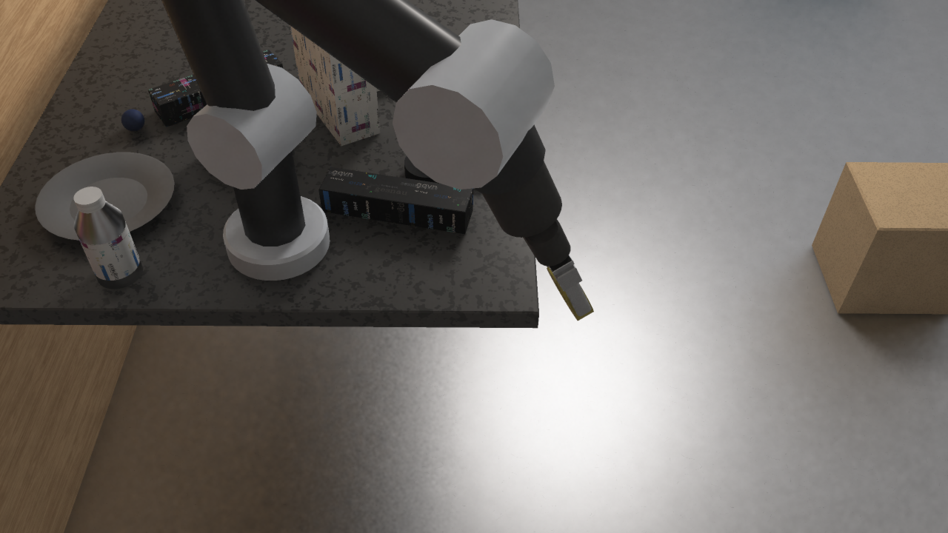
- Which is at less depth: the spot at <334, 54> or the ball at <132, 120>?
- The spot at <334, 54>.
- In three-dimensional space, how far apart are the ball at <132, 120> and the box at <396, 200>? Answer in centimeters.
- 42.3 cm.
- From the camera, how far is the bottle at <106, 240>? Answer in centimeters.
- 97.1 cm.
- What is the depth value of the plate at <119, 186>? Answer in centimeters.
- 114.6 cm.
